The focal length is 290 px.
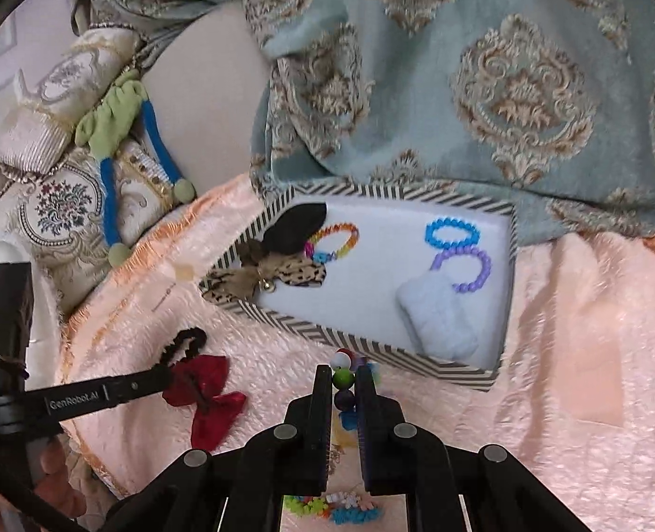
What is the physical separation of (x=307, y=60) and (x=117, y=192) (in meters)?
0.597

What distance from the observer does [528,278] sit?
0.827ft

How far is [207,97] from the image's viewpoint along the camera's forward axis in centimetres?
57.5

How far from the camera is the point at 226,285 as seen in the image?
296 millimetres

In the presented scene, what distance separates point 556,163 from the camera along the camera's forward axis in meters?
0.286

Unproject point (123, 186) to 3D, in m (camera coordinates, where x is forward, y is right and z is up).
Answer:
(0.642, -0.562, 0.240)

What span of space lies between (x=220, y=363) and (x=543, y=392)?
28.1cm

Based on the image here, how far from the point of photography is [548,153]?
0.289 m

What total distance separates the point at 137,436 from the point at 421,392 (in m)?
0.293

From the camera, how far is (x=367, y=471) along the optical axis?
2.46 inches

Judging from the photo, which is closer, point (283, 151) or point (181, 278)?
point (181, 278)

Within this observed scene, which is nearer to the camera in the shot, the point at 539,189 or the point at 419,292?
the point at 419,292

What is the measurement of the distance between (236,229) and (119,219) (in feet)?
1.378

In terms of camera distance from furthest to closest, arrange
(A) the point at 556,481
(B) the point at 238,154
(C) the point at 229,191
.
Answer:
(B) the point at 238,154 → (C) the point at 229,191 → (A) the point at 556,481

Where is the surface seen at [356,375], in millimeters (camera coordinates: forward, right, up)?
(109, 12, -43)

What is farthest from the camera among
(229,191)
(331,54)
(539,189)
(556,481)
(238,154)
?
(238,154)

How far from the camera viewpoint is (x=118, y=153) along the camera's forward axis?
2.134ft

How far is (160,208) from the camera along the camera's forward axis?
0.724 meters

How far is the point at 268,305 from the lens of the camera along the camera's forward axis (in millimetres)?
320

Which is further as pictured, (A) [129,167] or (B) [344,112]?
(A) [129,167]

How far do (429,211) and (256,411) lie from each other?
311 millimetres

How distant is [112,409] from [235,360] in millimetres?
188

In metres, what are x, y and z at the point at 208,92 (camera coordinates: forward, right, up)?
(0.564, -0.283, 0.425)
